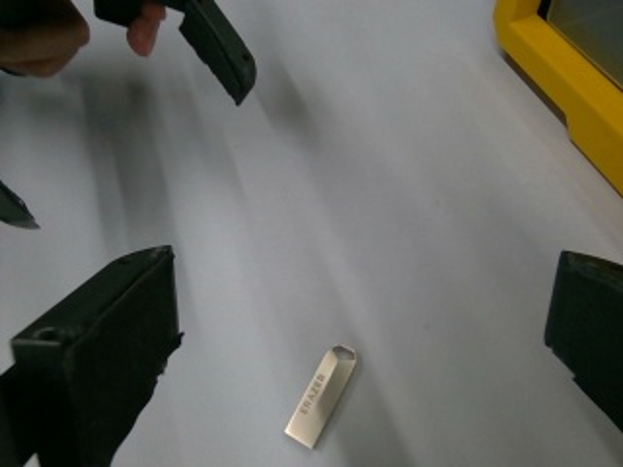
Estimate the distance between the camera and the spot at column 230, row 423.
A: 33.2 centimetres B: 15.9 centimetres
B: 15.9 centimetres
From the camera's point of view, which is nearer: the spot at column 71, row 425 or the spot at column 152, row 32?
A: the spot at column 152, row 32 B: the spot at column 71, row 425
B: the spot at column 71, row 425
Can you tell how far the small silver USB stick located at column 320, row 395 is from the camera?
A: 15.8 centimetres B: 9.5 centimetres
A: 15.8 centimetres
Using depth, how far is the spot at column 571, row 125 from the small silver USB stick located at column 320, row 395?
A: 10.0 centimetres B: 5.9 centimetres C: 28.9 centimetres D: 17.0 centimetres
D: 17.0 centimetres
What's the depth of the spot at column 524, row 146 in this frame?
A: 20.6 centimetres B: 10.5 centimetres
A: 20.6 centimetres
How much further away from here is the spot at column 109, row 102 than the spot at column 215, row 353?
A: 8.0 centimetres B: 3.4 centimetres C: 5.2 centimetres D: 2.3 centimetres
A: 8.0 centimetres
